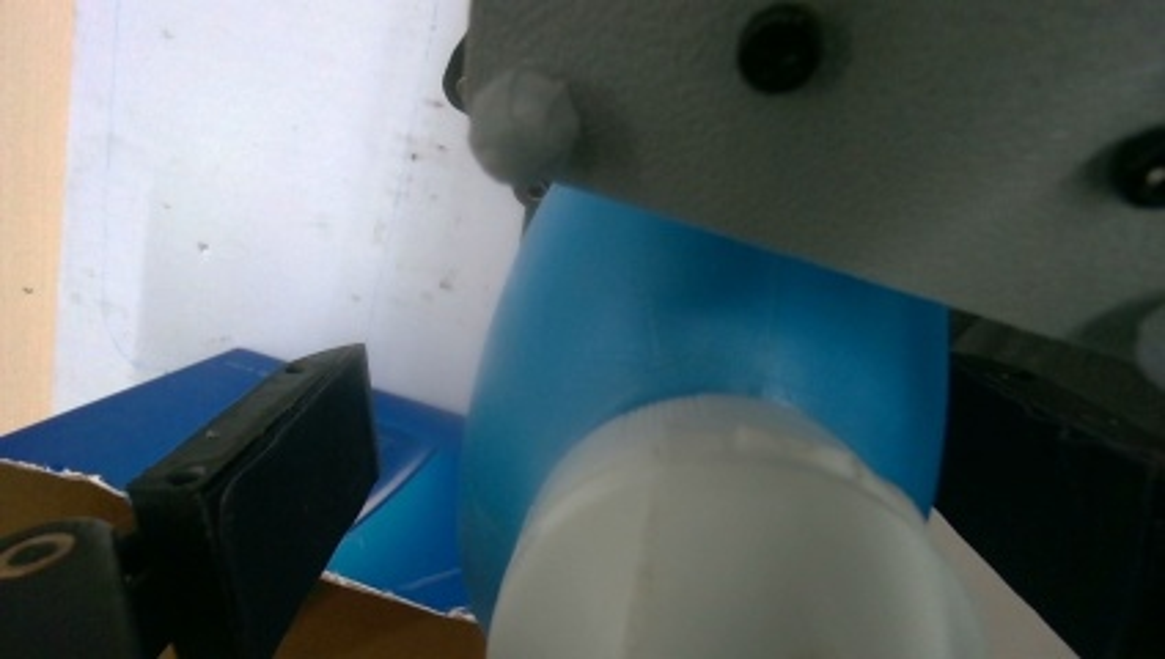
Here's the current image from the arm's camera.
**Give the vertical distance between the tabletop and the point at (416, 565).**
6in.

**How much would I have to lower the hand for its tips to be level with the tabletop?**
9in.

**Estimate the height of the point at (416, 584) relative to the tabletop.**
6in.

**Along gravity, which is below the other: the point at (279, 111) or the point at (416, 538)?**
The point at (279, 111).

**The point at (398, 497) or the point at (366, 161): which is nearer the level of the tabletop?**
The point at (366, 161).

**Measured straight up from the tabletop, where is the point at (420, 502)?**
4in.

